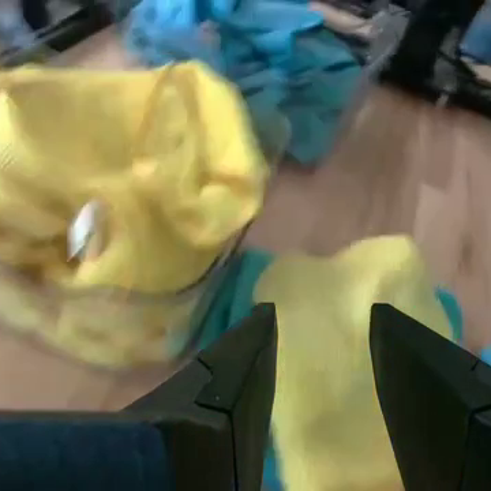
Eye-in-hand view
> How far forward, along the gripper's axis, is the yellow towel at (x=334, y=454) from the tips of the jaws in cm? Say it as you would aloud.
seven centimetres
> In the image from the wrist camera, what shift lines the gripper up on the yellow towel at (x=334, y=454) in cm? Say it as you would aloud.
one centimetre right and eleven centimetres down
